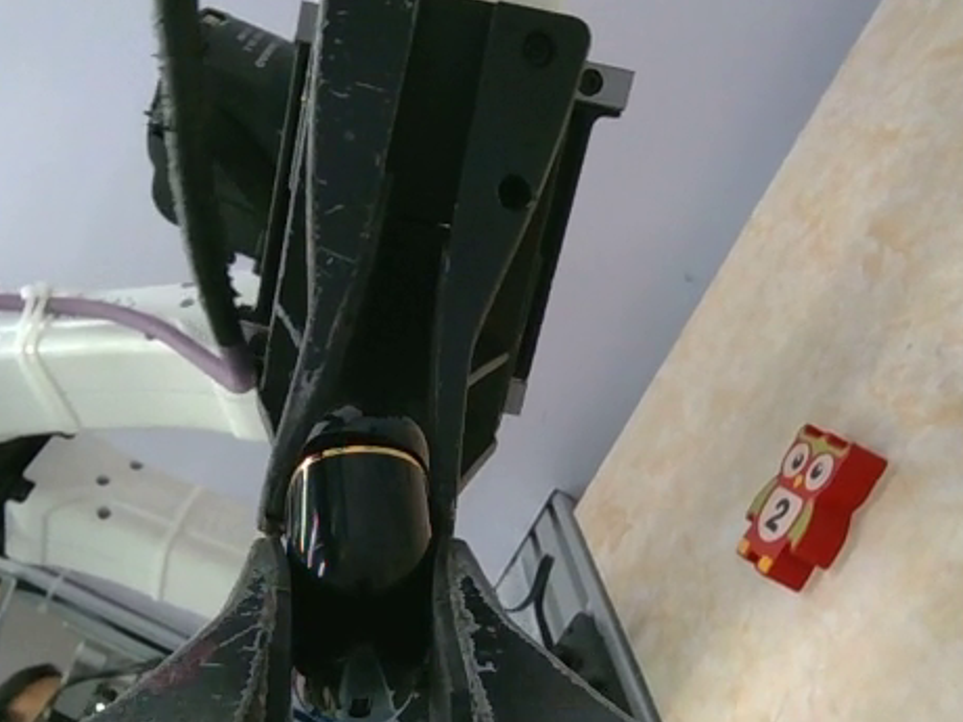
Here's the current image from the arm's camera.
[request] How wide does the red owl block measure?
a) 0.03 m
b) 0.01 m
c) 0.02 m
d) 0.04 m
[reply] d) 0.04 m
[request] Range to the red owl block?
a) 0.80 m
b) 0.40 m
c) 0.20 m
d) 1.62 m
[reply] b) 0.40 m
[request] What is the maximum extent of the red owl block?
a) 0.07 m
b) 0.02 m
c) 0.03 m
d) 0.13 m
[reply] a) 0.07 m
